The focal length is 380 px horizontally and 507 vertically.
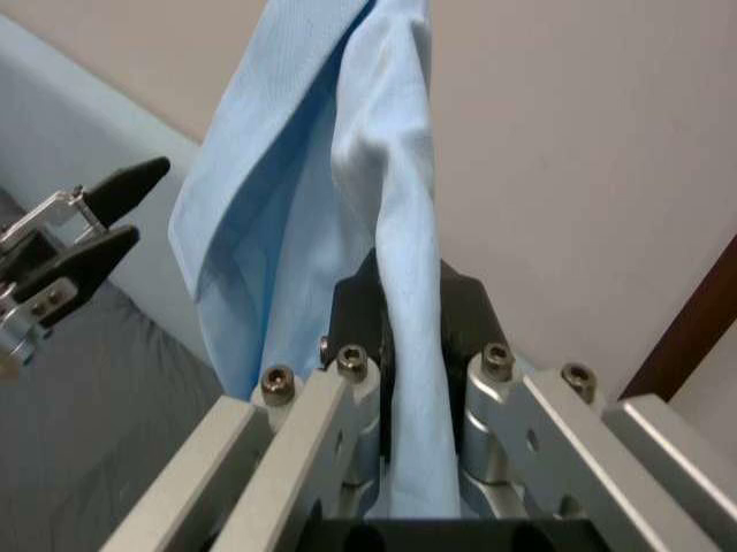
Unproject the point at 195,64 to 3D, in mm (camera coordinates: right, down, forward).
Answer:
(-348, -329, 762)

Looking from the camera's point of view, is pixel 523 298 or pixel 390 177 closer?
pixel 390 177

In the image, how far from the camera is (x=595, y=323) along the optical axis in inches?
23.16

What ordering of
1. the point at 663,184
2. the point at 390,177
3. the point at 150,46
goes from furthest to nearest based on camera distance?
the point at 150,46 > the point at 663,184 > the point at 390,177

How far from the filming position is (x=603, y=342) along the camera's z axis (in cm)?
59.0

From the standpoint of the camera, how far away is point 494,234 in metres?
0.618

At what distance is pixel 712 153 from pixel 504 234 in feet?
0.862

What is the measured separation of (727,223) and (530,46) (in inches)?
12.18

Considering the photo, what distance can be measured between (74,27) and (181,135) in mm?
367

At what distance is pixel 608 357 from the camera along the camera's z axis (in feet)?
1.948

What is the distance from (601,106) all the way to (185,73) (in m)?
0.763

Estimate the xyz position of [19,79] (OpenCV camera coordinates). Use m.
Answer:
(-0.935, -0.403, 1.004)

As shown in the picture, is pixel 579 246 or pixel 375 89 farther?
pixel 579 246

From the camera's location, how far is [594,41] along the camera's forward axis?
0.488m

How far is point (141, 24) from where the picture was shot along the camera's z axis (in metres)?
0.793

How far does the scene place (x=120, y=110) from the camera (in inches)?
34.18

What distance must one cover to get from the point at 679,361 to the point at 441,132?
428 mm

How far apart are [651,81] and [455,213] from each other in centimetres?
28.8

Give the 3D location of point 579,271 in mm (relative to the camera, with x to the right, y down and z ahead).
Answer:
(334, -8, 577)

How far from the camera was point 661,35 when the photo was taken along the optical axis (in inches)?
18.09

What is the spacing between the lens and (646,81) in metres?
0.478

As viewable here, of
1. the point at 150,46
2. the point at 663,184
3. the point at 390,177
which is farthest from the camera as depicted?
the point at 150,46

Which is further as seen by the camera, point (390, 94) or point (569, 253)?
point (569, 253)
